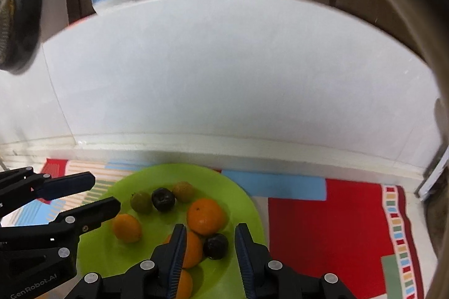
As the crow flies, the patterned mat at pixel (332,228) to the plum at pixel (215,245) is 0.16 metres.
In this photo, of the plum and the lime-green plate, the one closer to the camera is the plum.
